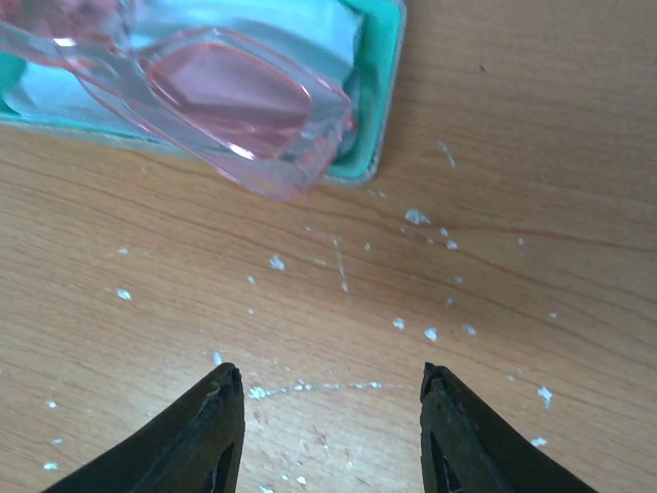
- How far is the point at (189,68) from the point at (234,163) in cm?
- around 3.5 cm
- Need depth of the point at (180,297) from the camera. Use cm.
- around 16.4 cm
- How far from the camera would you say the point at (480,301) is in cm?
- around 14.7 cm
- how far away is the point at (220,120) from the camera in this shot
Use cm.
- around 12.9 cm
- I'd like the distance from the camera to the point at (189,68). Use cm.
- around 12.8 cm
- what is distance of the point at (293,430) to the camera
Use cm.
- around 15.7 cm
